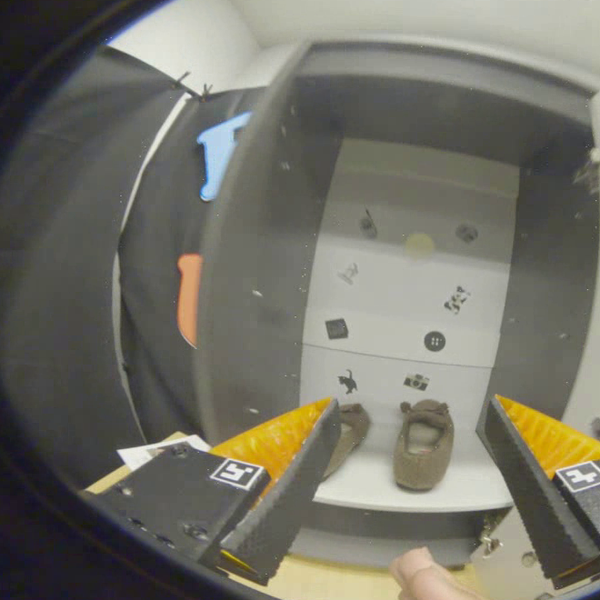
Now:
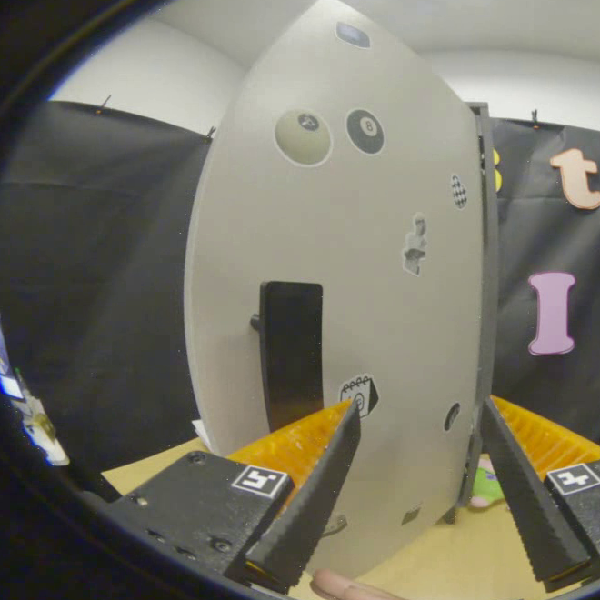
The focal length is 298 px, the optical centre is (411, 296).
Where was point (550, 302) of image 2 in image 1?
hidden
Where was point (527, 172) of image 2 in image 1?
hidden
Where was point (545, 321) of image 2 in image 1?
hidden
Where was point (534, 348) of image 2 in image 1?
hidden
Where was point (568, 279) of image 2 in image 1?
hidden
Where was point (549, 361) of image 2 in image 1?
hidden
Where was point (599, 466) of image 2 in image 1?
on the gripper
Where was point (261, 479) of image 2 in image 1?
on the gripper
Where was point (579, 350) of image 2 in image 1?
hidden
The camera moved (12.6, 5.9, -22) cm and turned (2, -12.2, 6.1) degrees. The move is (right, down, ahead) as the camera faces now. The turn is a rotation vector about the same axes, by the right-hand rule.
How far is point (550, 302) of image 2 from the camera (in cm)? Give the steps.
Same point in image 1: hidden, so can't triangulate
Depth by eye ≈ 83.7 cm
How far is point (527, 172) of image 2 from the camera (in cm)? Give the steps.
Same point in image 1: hidden, so can't triangulate
Depth by eye ≈ 85.0 cm
